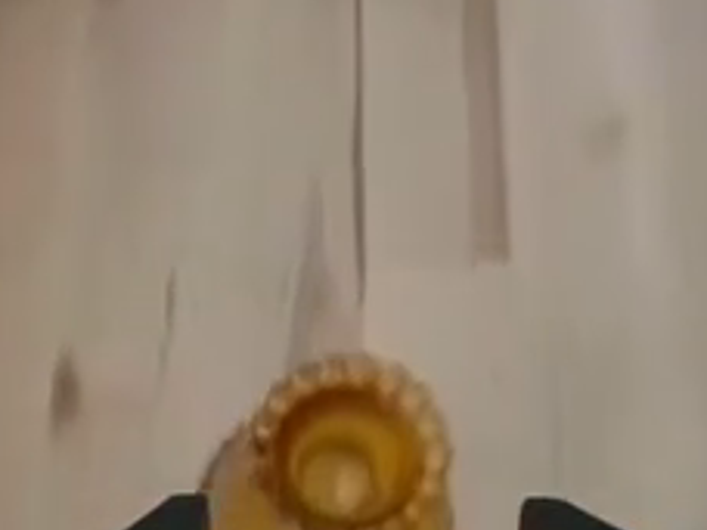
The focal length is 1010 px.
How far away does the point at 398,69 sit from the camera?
0.33 meters

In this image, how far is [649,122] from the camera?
0.33 metres

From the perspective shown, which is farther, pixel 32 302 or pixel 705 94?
pixel 705 94

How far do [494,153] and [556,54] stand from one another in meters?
0.04

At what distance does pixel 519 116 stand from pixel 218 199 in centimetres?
10.0

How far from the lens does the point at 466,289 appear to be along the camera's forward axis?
304 mm

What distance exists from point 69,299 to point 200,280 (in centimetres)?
3.9

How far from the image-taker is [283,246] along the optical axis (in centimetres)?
30.4

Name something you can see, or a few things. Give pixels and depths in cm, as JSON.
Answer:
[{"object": "holder", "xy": [333, 500], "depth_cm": 18.7}]

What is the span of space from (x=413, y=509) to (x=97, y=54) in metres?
0.20

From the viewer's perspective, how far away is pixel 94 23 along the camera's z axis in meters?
0.33

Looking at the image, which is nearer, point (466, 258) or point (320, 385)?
point (320, 385)

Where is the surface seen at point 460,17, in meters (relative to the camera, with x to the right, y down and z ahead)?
(0.034, -0.081, 0.345)

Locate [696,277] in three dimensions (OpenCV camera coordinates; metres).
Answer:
(0.103, 0.004, 0.312)

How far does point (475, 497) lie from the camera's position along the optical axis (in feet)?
0.91

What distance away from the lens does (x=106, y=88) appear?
322mm

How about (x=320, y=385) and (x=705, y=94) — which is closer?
(x=320, y=385)

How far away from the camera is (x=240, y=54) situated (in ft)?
1.09
